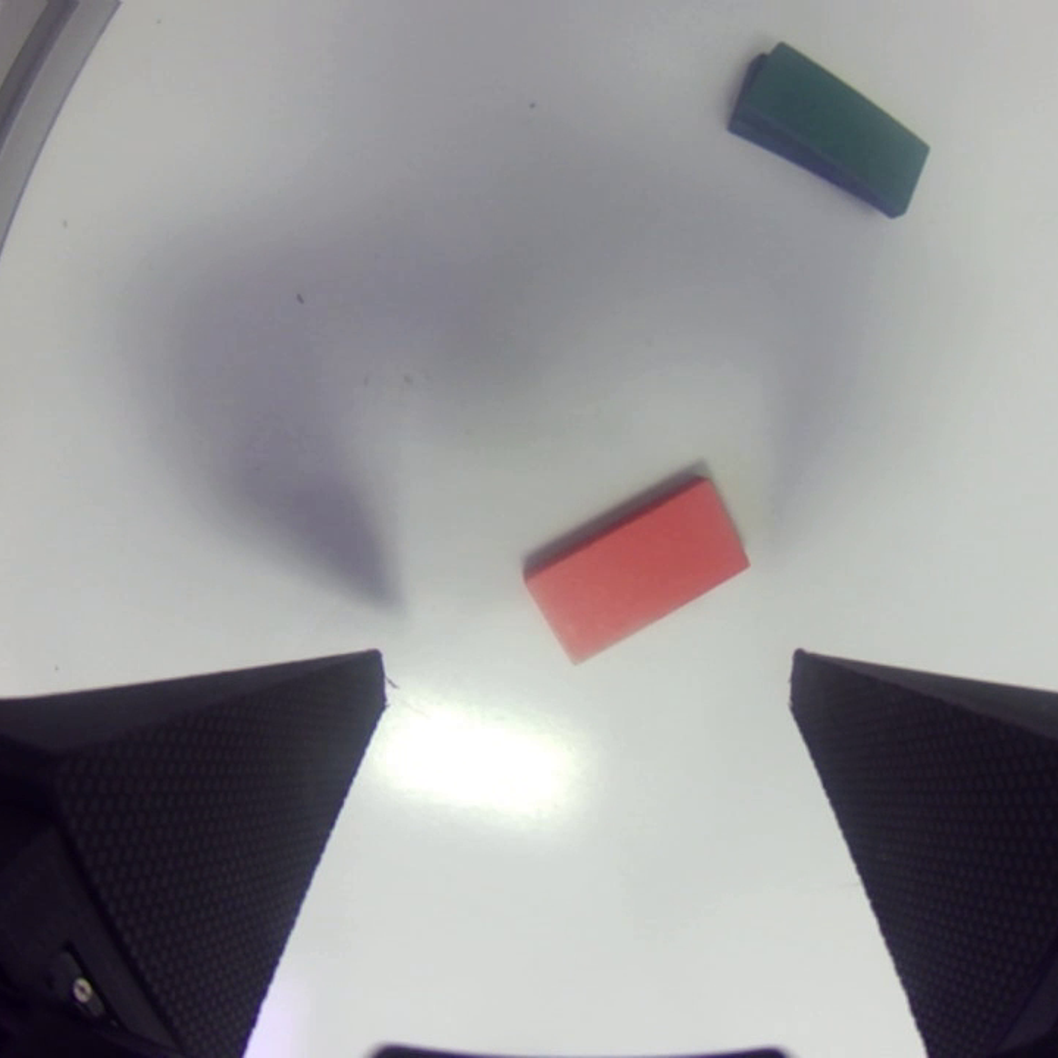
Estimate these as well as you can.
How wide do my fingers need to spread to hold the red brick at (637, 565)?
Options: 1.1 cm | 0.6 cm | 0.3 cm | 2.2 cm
2.2 cm
